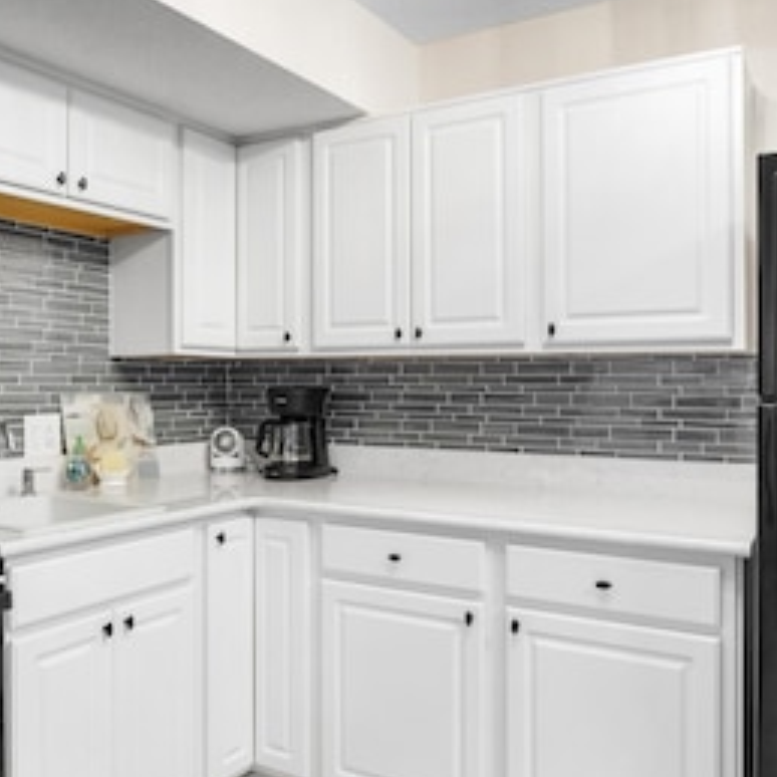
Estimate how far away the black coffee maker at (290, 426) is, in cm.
297.5
